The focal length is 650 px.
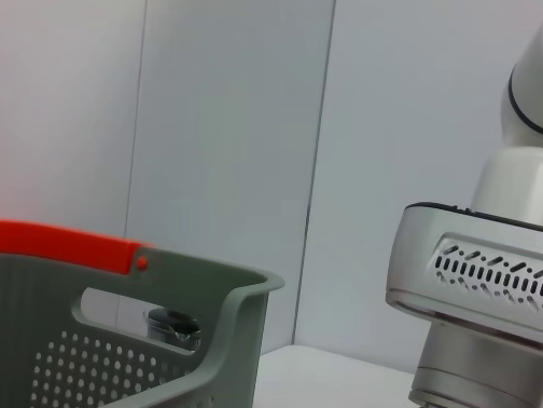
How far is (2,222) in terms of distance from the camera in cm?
46.7

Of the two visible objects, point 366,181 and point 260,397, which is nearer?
point 260,397

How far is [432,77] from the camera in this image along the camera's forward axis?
0.880 m

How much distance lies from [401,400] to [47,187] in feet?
1.559

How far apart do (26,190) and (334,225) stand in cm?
51.4

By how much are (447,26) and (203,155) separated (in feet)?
1.265

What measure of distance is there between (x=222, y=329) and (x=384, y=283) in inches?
24.66

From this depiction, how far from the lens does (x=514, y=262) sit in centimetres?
30.8

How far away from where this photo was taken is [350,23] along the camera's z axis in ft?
3.037

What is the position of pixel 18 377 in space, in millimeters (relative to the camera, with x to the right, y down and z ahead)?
(-182, 125, 467)

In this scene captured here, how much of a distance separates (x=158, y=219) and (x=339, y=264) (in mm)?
356

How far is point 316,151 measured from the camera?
0.946 m

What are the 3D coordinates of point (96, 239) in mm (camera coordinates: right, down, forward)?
(-122, 24, 454)

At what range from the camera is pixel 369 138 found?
914 mm

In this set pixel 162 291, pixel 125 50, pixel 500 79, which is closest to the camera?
pixel 162 291

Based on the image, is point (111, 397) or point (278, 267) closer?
point (111, 397)

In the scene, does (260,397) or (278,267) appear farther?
(278,267)

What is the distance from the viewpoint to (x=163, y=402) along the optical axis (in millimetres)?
269

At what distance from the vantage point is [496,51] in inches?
33.37

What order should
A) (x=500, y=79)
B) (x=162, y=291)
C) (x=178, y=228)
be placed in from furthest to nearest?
(x=500, y=79) > (x=178, y=228) > (x=162, y=291)

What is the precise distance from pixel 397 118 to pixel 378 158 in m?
0.058

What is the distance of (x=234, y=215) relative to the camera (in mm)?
777

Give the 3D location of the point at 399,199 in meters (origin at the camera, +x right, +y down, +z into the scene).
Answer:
(0.172, -0.006, 0.897)
